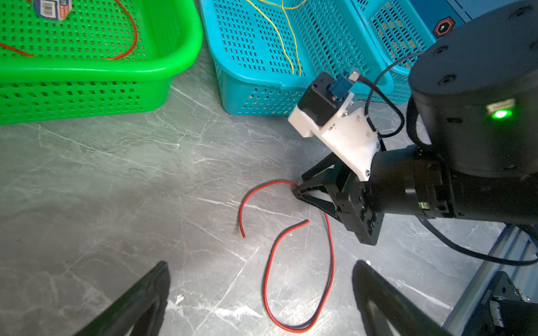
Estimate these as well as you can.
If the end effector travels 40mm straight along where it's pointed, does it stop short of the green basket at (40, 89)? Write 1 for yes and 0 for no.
1
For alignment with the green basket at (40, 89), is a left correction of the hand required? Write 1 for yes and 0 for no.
1
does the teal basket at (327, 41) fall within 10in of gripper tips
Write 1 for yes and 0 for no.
0
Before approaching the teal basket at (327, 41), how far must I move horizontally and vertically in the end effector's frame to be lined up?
right 121mm and up 122mm
